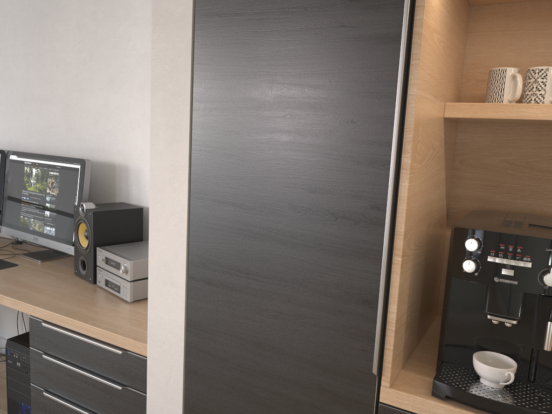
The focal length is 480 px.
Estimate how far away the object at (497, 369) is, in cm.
112.6
